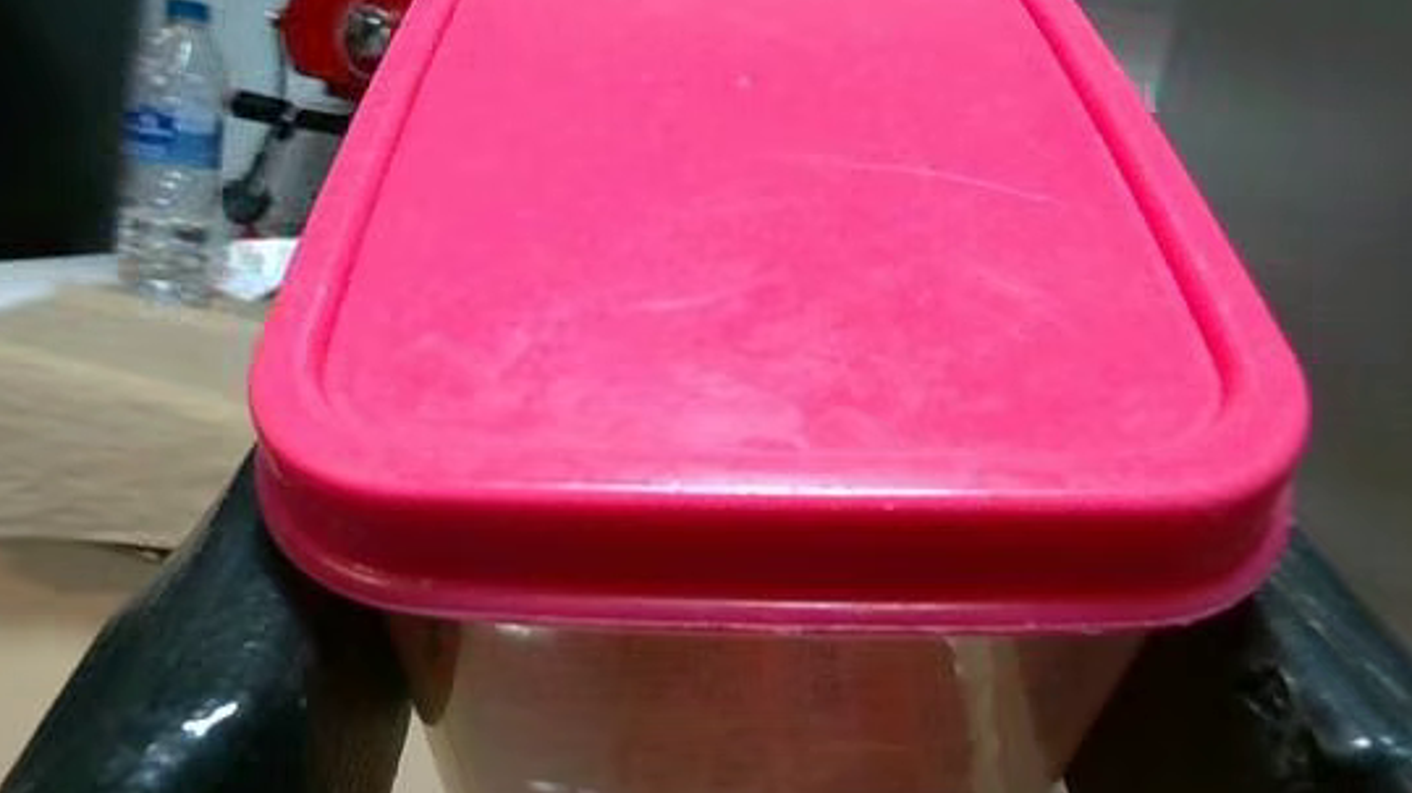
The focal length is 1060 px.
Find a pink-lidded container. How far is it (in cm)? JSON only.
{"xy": [774, 372], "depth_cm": 6.2}
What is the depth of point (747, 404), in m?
0.060
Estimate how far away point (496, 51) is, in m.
0.089
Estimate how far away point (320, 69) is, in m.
0.870
